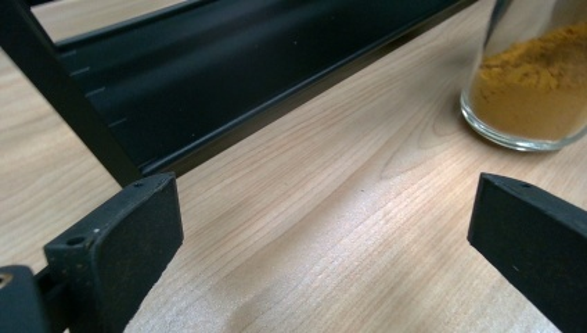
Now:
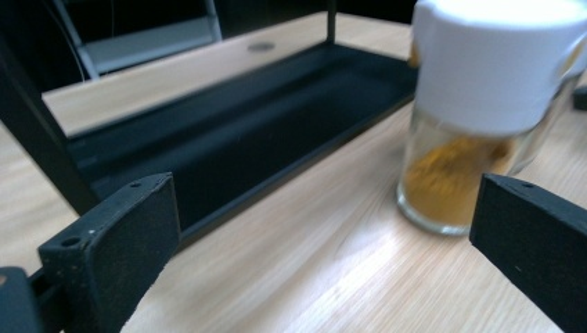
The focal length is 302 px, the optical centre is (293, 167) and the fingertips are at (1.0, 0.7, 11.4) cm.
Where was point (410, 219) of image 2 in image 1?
[478, 134]
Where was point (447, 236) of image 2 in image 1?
[528, 153]
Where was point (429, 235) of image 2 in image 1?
[503, 152]
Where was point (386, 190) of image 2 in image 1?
[442, 103]
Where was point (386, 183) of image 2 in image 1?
[442, 95]
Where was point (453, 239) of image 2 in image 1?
[535, 156]
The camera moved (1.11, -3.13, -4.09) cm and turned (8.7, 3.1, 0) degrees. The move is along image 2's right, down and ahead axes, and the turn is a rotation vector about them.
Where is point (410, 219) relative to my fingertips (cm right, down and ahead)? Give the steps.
In image 1: (478, 134)
Lens distortion: small
With the camera's turn undone = (478, 134) rotated by (-8.7, -3.1, 0) degrees = (455, 180)
Parallax in x = 455 - 410 = 45 px
Pixels from centre = 455 - 293 = 162 px
Depth = (focal length × move right - pixels from centre × move ahead) / parallax = (302 × 1.11 - 162 × (-4.09)) / 45 = (335.22 - (-662.58)) / 45 = 997.8 / 45 = 22.2 cm
Right of the camera = (x - centre x) × depth / focal length = (410 - 293) × 22.2 / 302 = 8.6 cm
Down from the camera = (y - centre y) × depth / focal length = (219 - 167) × 22.2 / 302 = 3.8 cm
From the fingertips = (right, down, depth) - fingertips = (8.6, 3.8, 22.2) - (1.0, 0.7, 11.4) = (7.6, 3.1, 10.8) cm
Between the fingers? no
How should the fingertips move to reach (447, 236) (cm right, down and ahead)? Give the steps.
In image 1: (528, 153)
Lens distortion: small
With the camera's turn undone = (528, 153) rotated by (-8.7, -3.1, 0) degrees = (504, 199)
Parallax in x = 504 - 447 = 57 px
Pixels from centre = 504 - 293 = 211 px
Depth = (focal length × move right - pixels from centre × move ahead) / parallax = (302 × 1.11 - 211 × (-4.09)) / 57 = (335.22 - (-862.99)) / 57 = 1198.21 / 57 = 21.0 cm
Right of the camera ≈ 10.8 cm
Down from the camera ≈ 4.9 cm
From the fingertips = (right, down, depth) - fingertips = (10.8, 4.9, 21.0) - (1.0, 0.7, 11.4) = (9.8, 4.2, 9.6) cm
Between the fingers? no
